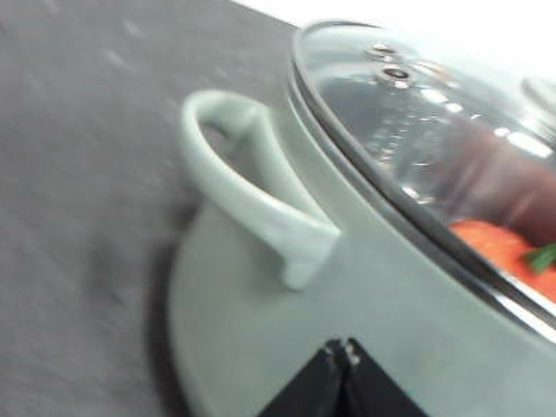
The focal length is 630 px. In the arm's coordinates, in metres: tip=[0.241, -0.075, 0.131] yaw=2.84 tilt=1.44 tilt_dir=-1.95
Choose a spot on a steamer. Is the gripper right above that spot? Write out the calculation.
Steamer: pixel (347, 315)
Going straight down, the gripper lands: below the picture
Error right in the picture ≈ 0.013 m
Error up in the picture ≈ 0.046 m
Picture right, in the arm's axes = (cos(yaw), sin(yaw)) = (cos(2.84), sin(2.84)) = (-0.955, 0.297)
Picture up, in the arm's axes = (-sin(yaw), cos(yaw)) = (-0.297, -0.955)
Move = error right × picture right + error up × picture up = 0.013 × (-0.955, 0.297) + 0.046 × (-0.297, -0.955) = (-0.026, -0.040) m
Target = tip + move = (0.241, -0.075) + (-0.026, -0.040) = (0.215, -0.115) m
Distance to move = √((-0.026)² + (-0.040)²) = 0.048 m
Lined up (within 0.02 m)? 0.048 ≥ 0.02, so no
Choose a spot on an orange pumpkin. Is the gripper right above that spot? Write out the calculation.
Orange pumpkin: pixel (521, 262)
Going straight down, the gripper lands: below the picture
Error right in the picture ≈ 0.105 m
Error up in the picture ≈ 0.144 m
Picture right, in the arm's axes = (cos(yaw), sin(yaw)) = (cos(2.84), sin(2.84)) = (-0.955, 0.297)
Picture up, in the arm's axes = (-sin(yaw), cos(yaw)) = (-0.297, -0.955)
Move = error right × picture right + error up × picture up = 0.105 × (-0.955, 0.297) + 0.144 × (-0.297, -0.955) = (-0.143, -0.106) m
Target = tip + move = (0.241, -0.075) + (-0.143, -0.106) = (0.098, -0.181) m
Distance to move = √((-0.143)² + (-0.106)²) = 0.178 m
Lined up (within 0.02 m)? 0.178 ≥ 0.02, so no
